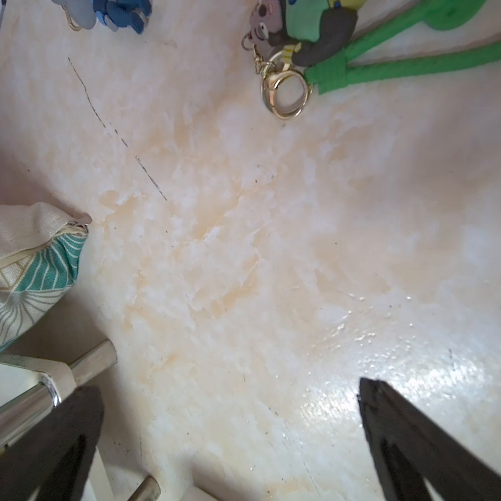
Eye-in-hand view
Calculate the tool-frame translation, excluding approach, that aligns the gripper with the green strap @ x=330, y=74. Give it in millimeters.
The in-plane displacement from the gripper axis to the green strap @ x=330, y=74 amounts to 48 mm to the right and 97 mm up.
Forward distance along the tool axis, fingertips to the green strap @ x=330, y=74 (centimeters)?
Roughly 9.5 cm.
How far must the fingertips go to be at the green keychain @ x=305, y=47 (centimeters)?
Estimated at 14.7 cm.
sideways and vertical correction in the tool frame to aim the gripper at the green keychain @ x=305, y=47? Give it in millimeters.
The gripper should go 35 mm to the right and 107 mm up.
